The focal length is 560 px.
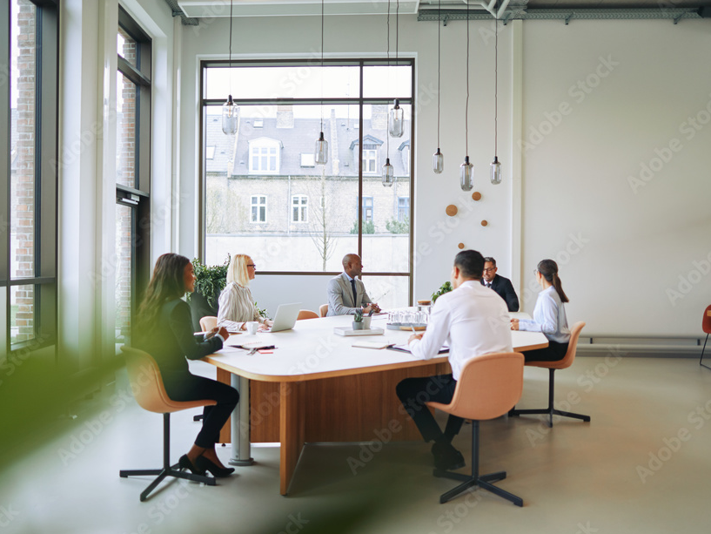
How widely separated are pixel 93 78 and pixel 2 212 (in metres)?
1.70

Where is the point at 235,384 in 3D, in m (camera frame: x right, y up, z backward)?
(-0.76, -0.74, -3.48)

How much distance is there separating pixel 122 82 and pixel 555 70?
558 centimetres

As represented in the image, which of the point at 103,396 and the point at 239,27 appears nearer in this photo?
the point at 103,396

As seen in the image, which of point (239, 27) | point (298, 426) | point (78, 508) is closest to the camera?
point (78, 508)

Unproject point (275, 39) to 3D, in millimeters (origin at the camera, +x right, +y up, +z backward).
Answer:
(-1095, 3093, -7587)

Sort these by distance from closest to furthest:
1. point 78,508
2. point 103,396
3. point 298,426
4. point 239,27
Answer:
point 78,508 → point 298,426 → point 103,396 → point 239,27

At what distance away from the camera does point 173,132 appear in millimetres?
7408

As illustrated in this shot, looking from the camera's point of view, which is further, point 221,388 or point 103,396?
point 103,396

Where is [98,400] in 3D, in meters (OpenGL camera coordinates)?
(-2.36, -1.22, -5.00)

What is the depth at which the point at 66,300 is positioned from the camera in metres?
4.82

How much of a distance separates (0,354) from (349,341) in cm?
251

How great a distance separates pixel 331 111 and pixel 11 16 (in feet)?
13.8

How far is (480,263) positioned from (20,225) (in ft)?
12.2

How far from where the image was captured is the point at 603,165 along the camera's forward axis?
766cm

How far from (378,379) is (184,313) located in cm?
162

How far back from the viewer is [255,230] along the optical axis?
25.6ft

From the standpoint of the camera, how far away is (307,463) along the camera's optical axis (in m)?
3.65

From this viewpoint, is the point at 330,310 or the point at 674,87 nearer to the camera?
the point at 330,310

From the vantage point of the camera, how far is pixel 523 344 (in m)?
3.92

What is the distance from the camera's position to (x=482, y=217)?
25.1ft

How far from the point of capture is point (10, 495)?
9.88ft

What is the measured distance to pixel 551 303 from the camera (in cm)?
445
